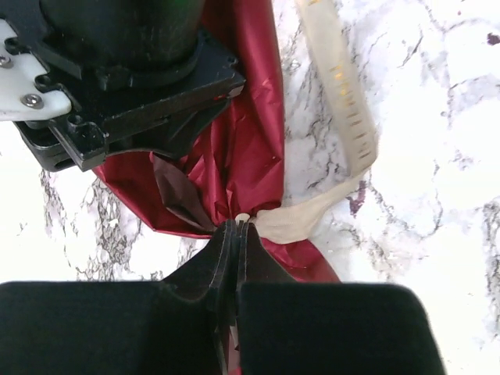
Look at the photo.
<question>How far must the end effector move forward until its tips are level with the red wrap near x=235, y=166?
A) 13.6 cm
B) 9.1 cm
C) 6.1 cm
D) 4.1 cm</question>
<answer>C) 6.1 cm</answer>
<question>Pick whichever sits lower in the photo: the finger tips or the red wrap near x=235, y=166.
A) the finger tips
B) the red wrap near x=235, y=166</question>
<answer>A) the finger tips</answer>
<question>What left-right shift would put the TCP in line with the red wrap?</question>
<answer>left by 0.4 cm</answer>
